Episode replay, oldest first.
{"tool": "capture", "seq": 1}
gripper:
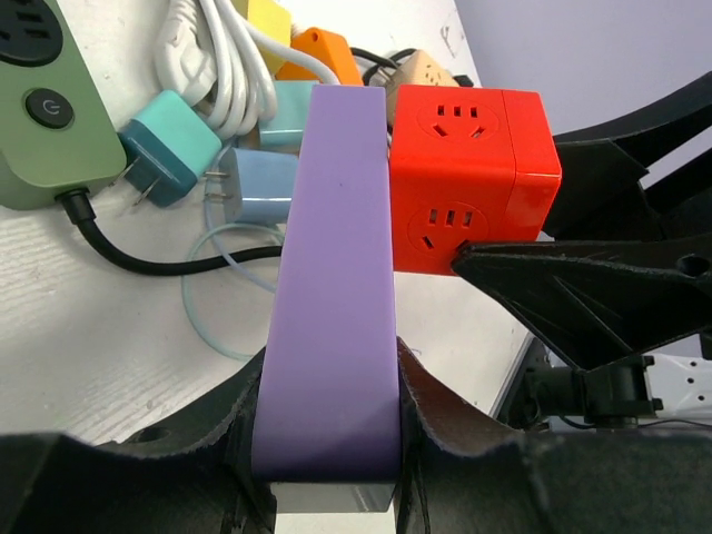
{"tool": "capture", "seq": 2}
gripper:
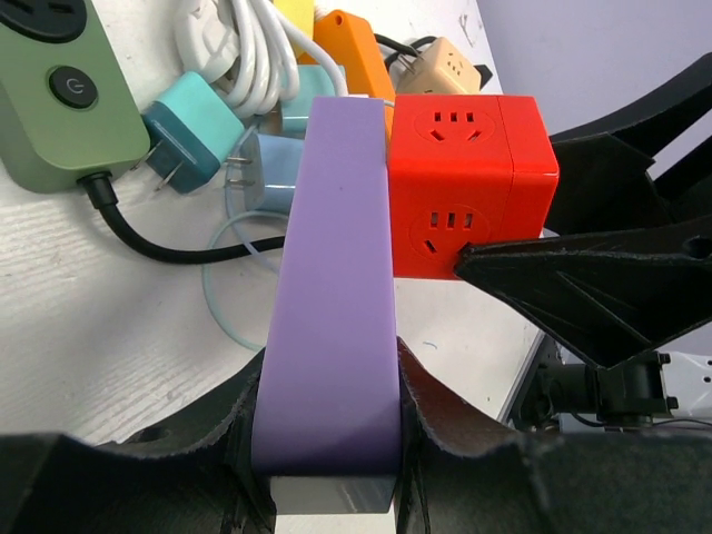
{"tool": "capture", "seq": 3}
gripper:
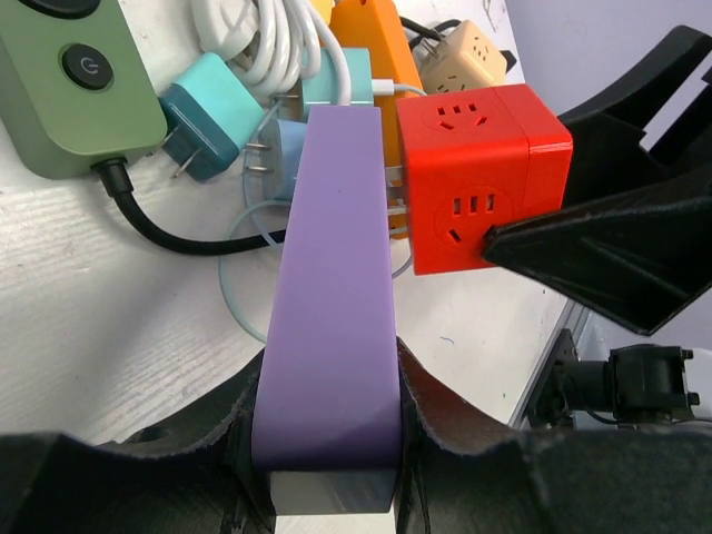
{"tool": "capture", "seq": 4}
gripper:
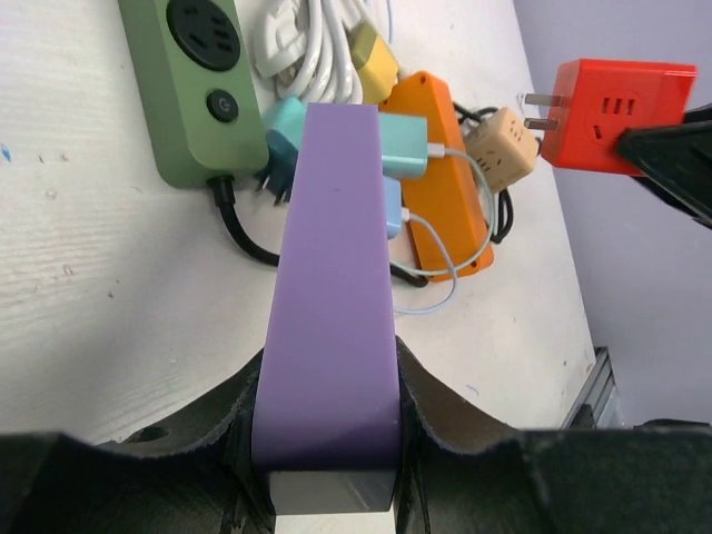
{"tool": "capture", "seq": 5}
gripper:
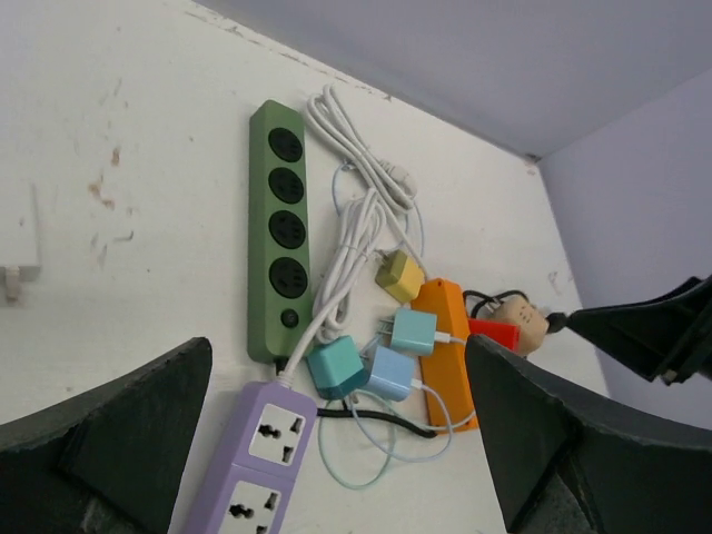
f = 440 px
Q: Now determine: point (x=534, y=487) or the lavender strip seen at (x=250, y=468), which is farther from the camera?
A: the lavender strip seen at (x=250, y=468)
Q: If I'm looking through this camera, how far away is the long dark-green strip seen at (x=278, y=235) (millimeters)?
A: about 368 millimeters
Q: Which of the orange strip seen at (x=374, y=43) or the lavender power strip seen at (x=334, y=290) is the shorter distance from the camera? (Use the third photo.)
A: the lavender power strip
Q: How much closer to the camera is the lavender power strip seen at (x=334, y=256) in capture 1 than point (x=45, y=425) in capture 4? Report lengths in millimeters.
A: 34 millimeters
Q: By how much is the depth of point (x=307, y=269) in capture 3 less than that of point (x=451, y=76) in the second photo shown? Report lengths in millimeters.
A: 263 millimeters
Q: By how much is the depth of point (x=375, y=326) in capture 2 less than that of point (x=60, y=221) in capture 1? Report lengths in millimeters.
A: 84 millimeters
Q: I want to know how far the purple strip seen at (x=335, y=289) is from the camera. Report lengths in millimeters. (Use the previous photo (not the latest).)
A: about 115 millimeters
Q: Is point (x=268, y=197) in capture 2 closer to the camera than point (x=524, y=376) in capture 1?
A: yes
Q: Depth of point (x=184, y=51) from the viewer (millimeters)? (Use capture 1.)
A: about 232 millimeters
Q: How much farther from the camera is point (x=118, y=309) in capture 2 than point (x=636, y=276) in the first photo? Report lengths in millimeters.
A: 36 millimeters
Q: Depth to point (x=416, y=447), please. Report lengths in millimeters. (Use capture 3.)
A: about 77 millimeters
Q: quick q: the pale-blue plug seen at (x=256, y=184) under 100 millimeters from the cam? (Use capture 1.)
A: no
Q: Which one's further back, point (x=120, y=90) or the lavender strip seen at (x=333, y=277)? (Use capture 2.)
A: point (x=120, y=90)
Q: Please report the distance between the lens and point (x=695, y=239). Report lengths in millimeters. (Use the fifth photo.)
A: about 739 millimeters
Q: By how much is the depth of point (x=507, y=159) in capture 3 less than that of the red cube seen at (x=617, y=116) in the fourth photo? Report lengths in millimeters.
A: 77 millimeters
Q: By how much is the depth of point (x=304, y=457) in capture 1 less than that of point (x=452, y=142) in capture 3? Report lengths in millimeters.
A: 69 millimeters
